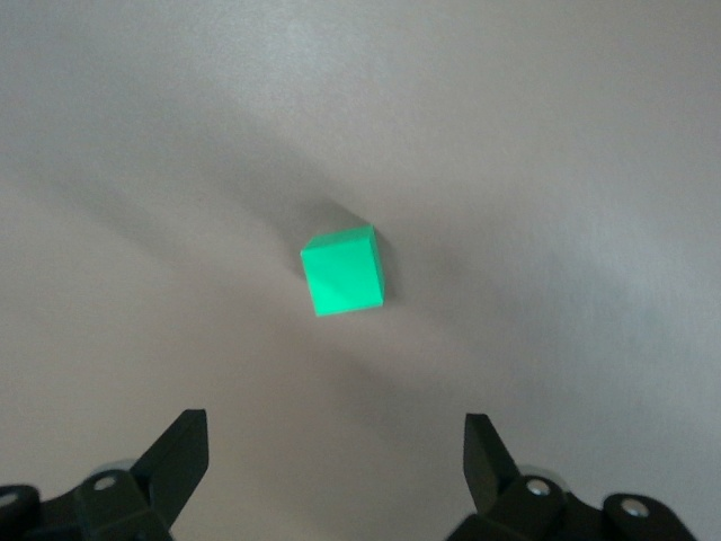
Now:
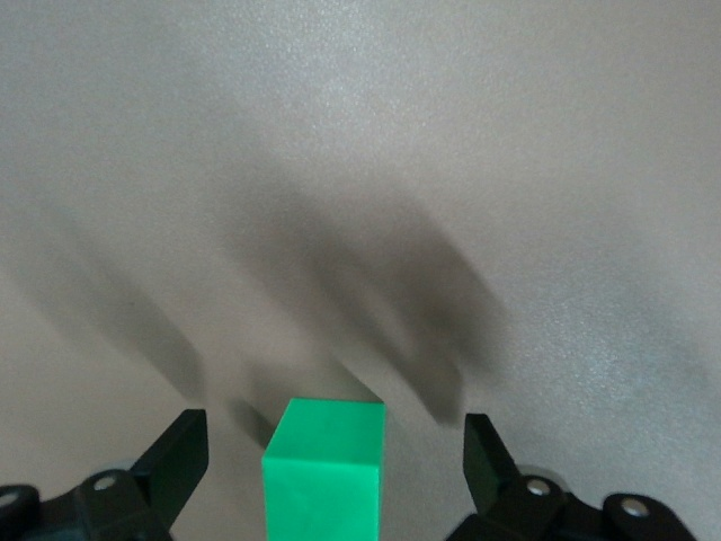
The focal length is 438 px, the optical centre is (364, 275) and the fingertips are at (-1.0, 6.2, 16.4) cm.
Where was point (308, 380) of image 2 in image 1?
[320, 225]
